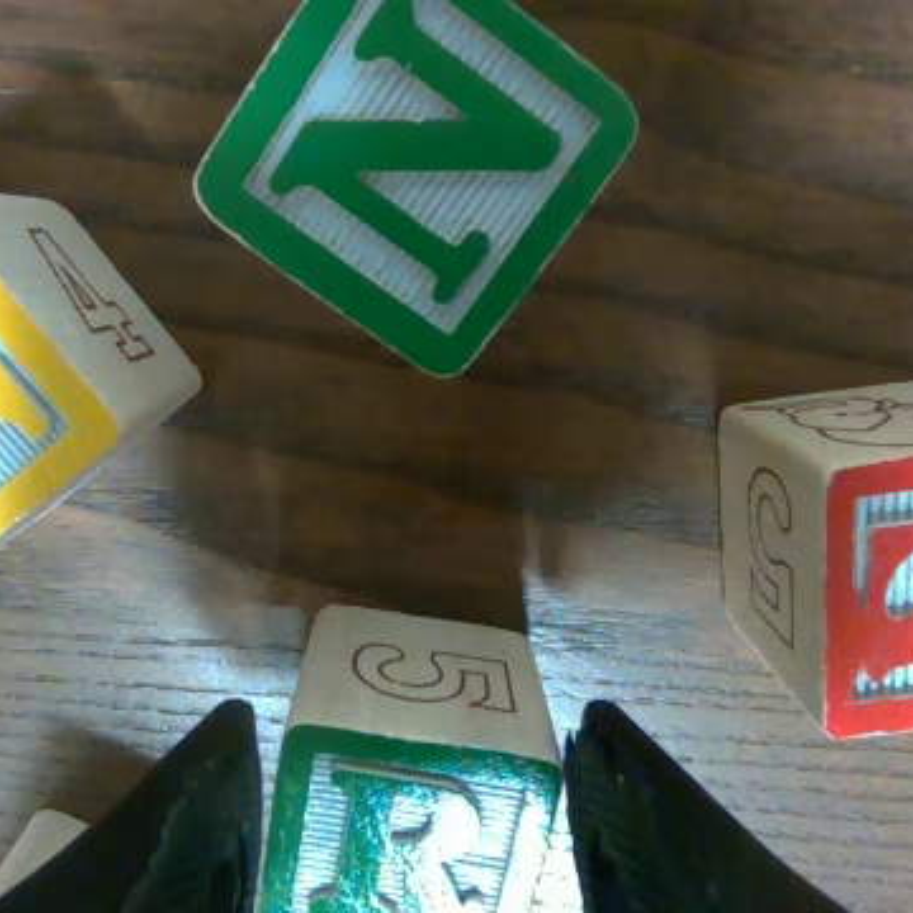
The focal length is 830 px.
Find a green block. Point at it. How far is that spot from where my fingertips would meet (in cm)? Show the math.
Where the fingertips would meet: at (397, 749), depth: about 9.5 cm
Green block: at (409, 166), depth: about 7.2 cm
Forward = object depth - fingertip depth = 7.2 - 9.5 = -2.3 cm
Right of the fingertips: about 0.1 cm
Down from the fingertips: about -5.9 cm
Distance = sqrt(forward^2 + right^2 + down^2) = sqrt((-2.3)^2 + 0.1^2 + (-5.9)^2) = 6.3 cm
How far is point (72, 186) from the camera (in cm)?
10.2
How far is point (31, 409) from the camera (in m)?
0.078
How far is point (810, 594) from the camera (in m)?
0.084
